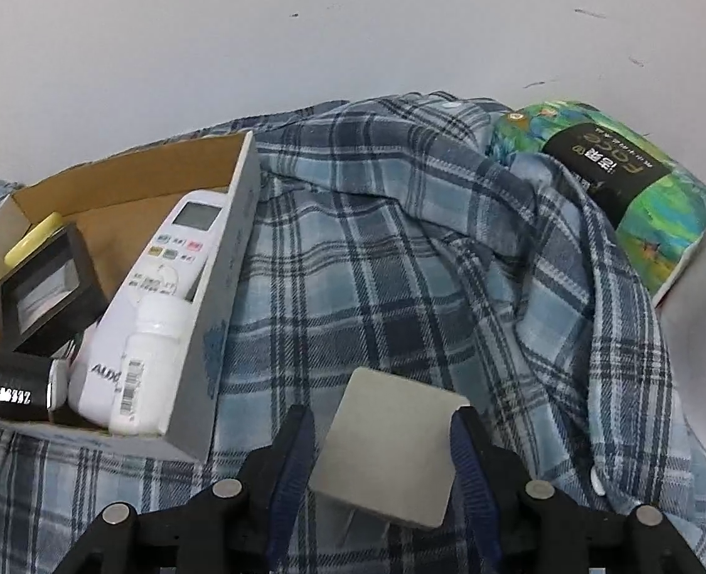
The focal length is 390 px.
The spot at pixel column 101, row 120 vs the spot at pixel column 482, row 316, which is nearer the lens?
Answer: spot at pixel column 482, row 316
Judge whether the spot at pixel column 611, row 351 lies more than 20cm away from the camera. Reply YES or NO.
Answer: NO.
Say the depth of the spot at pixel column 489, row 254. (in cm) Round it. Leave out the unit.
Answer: 17
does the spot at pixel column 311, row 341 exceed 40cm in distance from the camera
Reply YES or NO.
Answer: NO.
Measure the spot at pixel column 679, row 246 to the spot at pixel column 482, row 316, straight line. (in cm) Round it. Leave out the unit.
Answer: 11
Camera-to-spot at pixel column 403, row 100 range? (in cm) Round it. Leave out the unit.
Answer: 23
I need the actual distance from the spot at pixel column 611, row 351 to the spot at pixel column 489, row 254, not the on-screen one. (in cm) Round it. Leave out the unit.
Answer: 7
